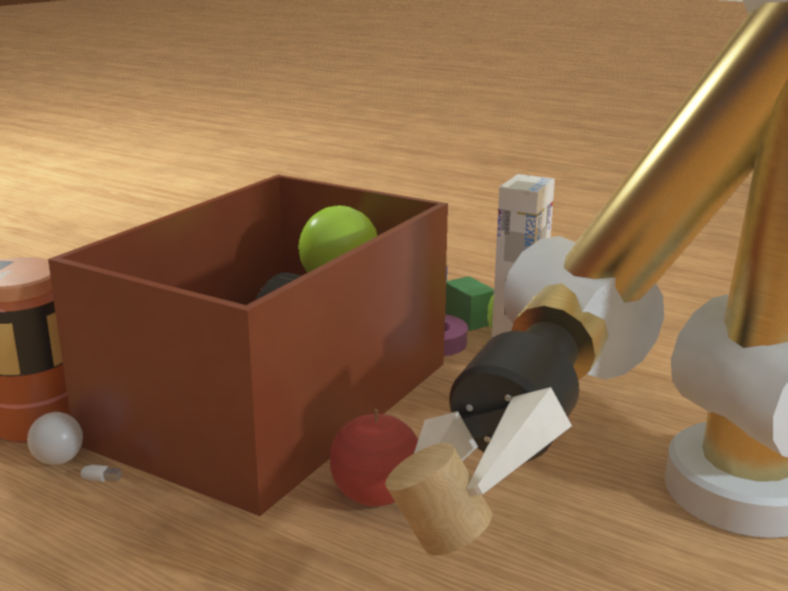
> Give me the difference in range between the block at (468, 301) and the ball at (54, 438), the first being farther.
A. 263 millimeters B. 165 millimeters C. 665 millimeters D. 418 millimeters
A
> Who's farther from the camera here, pixel (249, 294) or the cylinder at (438, 499)?
A. pixel (249, 294) B. the cylinder at (438, 499)
A
> How distant is the ball at (54, 438) from pixel (345, 400)?
A. 361 millimeters B. 552 millimeters C. 845 millimeters D. 236 millimeters
D
> how far is it pixel (249, 294) to the plug at (100, 473)
A. 156 millimeters B. 275 millimeters
B
